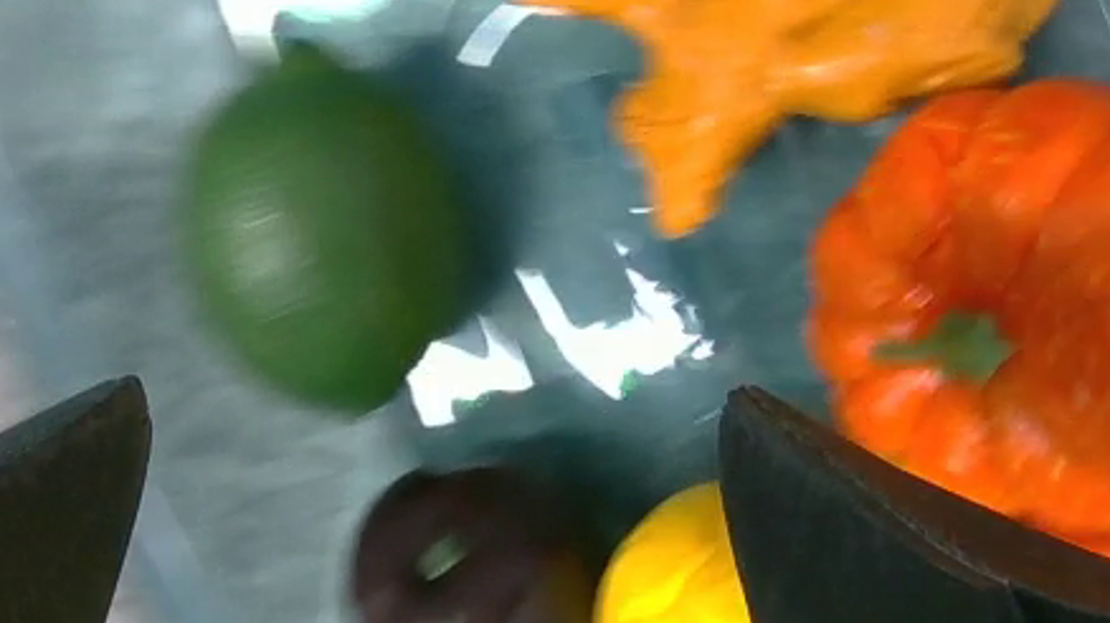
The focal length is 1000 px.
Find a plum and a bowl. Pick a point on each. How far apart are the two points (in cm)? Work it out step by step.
Plum: pixel (454, 581), depth ~ 22.3 cm
Bowl: pixel (11, 138), depth ~ 31.3 cm
Difference across the image ~ 18.0 cm
Depth difference = 31.3 - 22.3 = 9.0 cm
Straight-line distance = sqrt(difference across the image**2 + depth difference**2) = sqrt(18.0**2 + 9.0**2) = 20.1 cm
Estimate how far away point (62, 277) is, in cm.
32.0
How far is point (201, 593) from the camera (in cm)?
33.5
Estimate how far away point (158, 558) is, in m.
0.338
